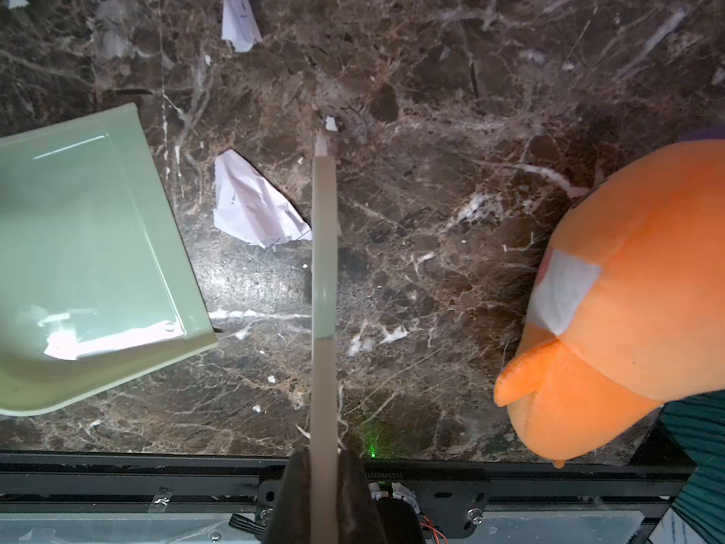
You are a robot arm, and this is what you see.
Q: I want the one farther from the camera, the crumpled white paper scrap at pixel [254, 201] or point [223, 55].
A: crumpled white paper scrap at pixel [254, 201]
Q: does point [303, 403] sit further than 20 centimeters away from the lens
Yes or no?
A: Yes.
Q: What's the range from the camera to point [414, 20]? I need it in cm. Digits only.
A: 17.5
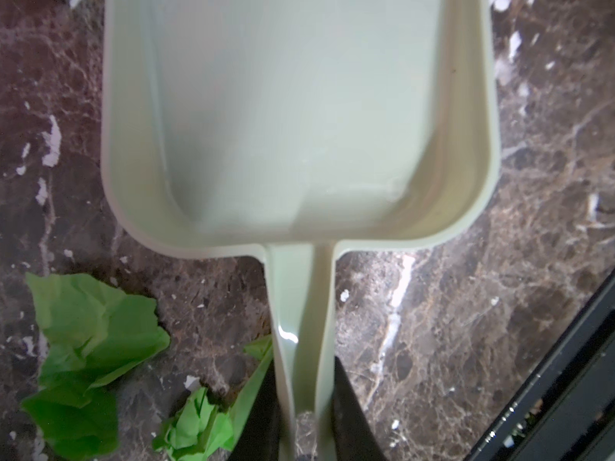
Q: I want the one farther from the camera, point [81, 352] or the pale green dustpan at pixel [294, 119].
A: point [81, 352]
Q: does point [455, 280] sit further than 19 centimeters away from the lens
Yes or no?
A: No.
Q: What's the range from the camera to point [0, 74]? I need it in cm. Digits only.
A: 10.9
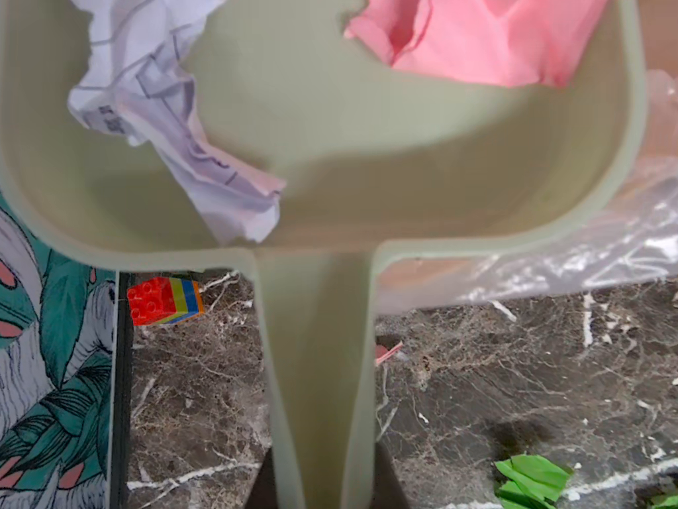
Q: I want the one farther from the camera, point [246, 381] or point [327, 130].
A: point [246, 381]
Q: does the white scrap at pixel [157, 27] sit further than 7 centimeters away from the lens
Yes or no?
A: Yes.
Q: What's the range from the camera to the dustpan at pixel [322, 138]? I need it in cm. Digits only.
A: 10.4
